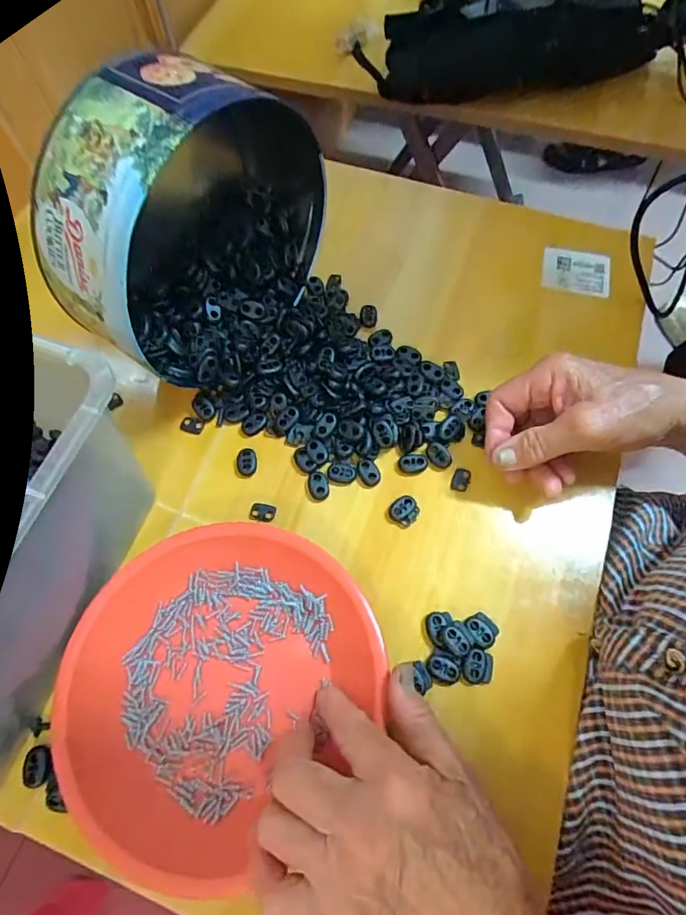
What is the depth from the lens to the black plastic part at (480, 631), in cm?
32.1
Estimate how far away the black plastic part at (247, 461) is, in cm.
37.3
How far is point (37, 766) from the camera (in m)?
0.292
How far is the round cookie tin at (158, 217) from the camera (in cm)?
32.9
